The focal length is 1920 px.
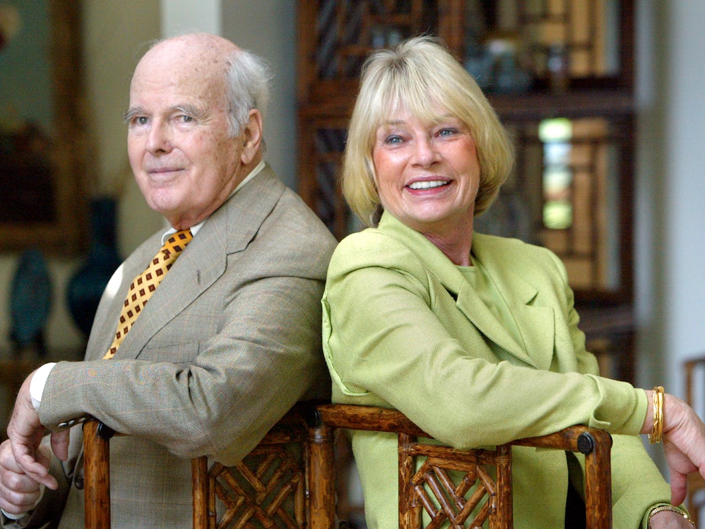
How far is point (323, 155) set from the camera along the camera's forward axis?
7.72m

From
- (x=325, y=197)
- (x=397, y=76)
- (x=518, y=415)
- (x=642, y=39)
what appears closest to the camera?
(x=518, y=415)

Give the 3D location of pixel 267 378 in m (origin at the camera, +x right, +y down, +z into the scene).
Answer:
(-0.14, 0.19, 3.19)

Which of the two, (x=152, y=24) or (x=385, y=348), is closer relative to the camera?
(x=385, y=348)

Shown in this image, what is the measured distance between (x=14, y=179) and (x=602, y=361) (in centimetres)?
270

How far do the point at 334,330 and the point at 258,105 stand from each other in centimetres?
82

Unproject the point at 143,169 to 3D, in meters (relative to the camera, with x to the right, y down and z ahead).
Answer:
(-0.42, -0.19, 3.87)

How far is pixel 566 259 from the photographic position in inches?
361

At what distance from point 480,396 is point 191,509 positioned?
85 centimetres

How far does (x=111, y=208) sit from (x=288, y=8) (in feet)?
3.69

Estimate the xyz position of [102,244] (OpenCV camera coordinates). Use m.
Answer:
(-1.01, -0.08, 7.80)

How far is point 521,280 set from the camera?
3785 millimetres

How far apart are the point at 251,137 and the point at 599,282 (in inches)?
204

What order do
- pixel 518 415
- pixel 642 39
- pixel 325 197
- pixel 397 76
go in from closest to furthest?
pixel 518 415
pixel 397 76
pixel 325 197
pixel 642 39

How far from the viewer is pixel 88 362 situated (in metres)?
3.18

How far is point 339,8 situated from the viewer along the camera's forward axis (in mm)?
7699

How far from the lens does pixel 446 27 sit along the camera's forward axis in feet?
24.4

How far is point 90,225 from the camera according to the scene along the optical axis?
8.32m

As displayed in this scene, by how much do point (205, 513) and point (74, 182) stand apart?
5.22 metres

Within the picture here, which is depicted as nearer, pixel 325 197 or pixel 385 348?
pixel 385 348

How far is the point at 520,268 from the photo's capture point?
12.7 feet

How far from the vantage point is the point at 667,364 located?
9.23 m

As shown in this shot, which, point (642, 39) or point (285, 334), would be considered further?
point (642, 39)
